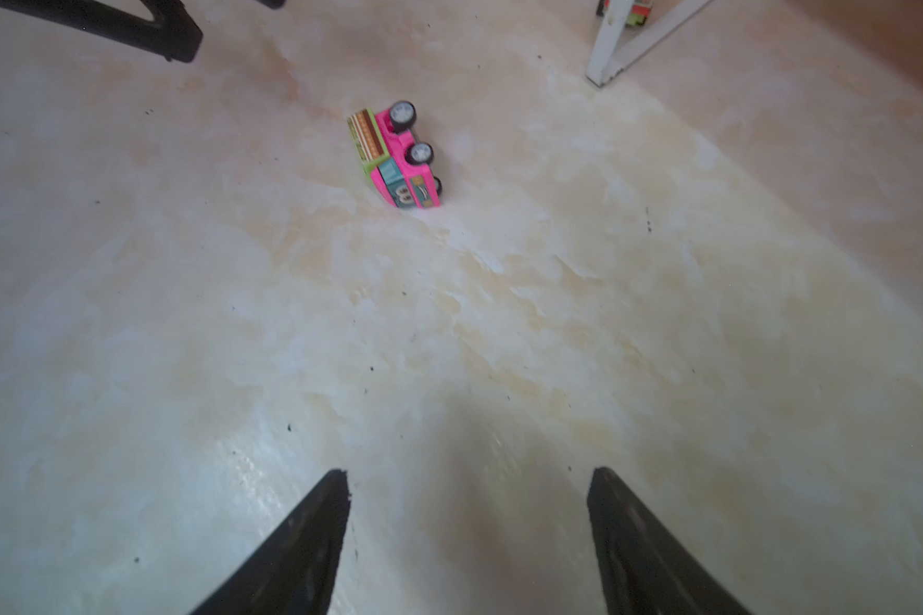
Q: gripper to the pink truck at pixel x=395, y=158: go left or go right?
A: left
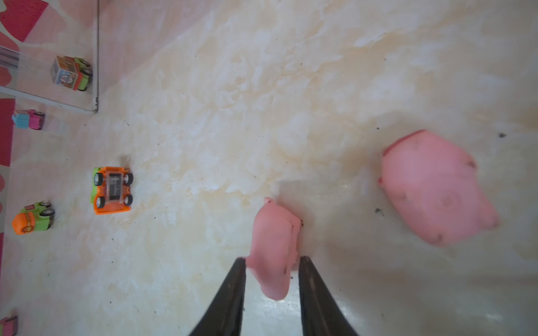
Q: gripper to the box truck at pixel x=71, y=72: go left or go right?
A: left
